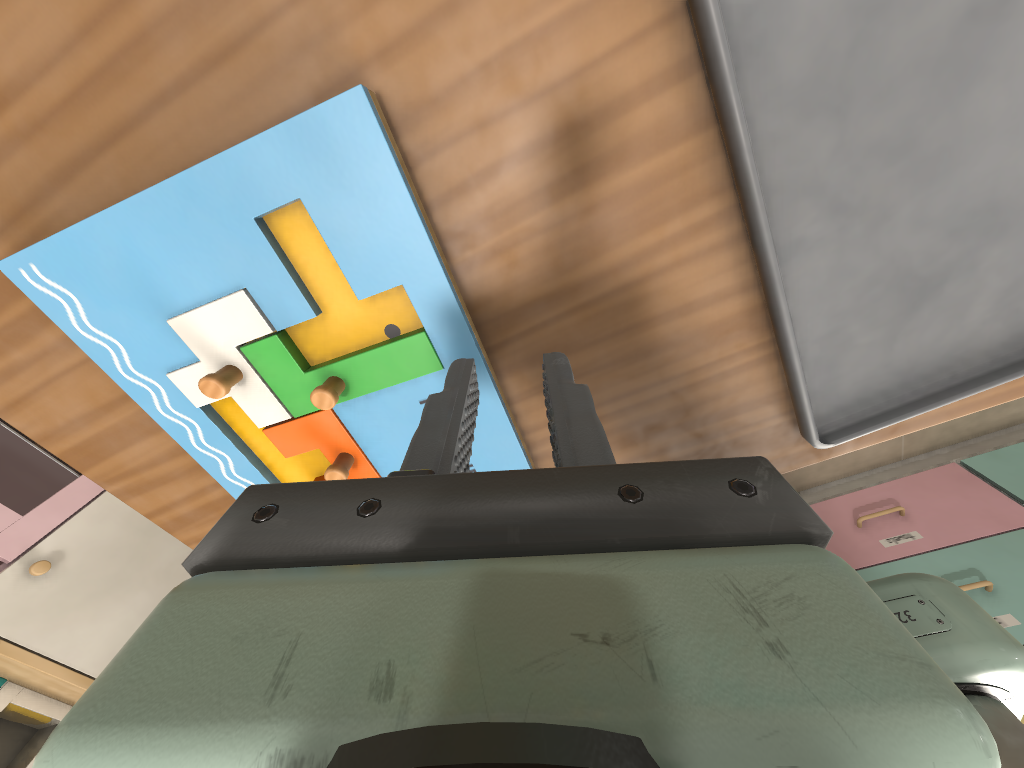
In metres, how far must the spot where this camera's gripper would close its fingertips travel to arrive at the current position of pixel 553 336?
0.087

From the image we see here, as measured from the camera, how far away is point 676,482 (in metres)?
0.071

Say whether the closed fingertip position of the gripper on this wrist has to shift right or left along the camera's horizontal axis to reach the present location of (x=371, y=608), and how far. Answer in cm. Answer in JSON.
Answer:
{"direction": "left", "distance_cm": 2.0}

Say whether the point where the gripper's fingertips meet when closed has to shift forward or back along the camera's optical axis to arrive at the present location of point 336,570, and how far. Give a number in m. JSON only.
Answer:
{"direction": "back", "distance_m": 0.104}

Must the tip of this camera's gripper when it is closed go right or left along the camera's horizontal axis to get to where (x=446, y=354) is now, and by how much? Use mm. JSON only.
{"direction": "left", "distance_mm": 40}

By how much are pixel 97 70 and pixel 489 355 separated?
236 millimetres

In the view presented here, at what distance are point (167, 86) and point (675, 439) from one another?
0.365 metres

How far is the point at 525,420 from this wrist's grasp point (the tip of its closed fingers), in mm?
117

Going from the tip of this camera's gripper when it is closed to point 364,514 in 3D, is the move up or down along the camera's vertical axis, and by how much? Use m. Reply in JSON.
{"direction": "down", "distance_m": 0.029}

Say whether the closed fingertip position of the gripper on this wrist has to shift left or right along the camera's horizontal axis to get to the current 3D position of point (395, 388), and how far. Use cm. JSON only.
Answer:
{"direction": "left", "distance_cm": 7.5}

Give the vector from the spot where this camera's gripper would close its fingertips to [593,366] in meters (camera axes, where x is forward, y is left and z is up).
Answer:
(0.089, -0.057, 0.008)

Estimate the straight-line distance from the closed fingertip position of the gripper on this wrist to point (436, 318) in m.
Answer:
0.075

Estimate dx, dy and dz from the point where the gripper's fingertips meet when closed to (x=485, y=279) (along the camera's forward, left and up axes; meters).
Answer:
(0.060, 0.015, 0.060)

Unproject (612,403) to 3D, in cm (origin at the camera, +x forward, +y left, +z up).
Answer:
(26.8, -7.4, -1.4)

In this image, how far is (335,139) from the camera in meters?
0.171

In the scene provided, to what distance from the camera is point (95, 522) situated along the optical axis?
980 millimetres

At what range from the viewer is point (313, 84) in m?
0.177

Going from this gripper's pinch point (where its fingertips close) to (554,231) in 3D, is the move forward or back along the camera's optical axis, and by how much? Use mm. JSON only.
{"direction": "forward", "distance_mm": 46}

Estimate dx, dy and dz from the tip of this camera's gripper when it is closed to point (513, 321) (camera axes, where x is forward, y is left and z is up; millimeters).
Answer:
(73, -2, 36)

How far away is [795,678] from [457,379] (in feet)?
0.389
